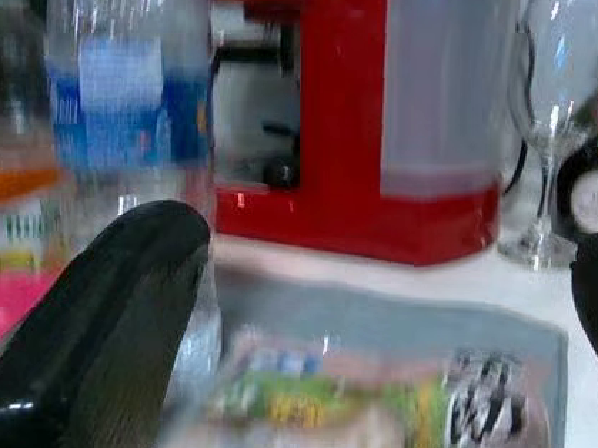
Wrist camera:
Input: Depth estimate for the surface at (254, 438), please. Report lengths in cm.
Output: Its depth is about 18.5 cm.
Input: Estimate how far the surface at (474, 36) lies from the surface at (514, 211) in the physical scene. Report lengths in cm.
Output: It comes to 17.2 cm.
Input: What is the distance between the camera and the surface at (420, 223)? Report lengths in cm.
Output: About 40.5 cm.
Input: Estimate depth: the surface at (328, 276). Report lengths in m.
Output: It's 0.398 m away.
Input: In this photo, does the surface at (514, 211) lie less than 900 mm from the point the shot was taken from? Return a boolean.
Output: True
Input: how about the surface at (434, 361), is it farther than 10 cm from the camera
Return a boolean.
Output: True
